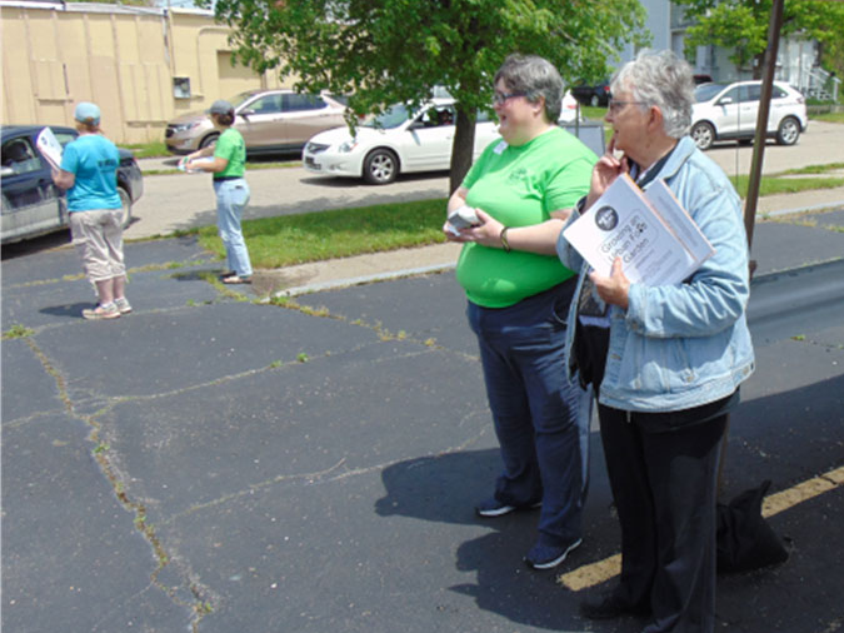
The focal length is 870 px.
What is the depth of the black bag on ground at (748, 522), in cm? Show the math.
Edges: (762, 482), (762, 569)
Actual span: about 33.7 cm
Span in pixels = 569 - 482 = 87 px
Distance = focal length * actual span / span in pixels = 870 * 33.7 / 87 = 337.0 cm
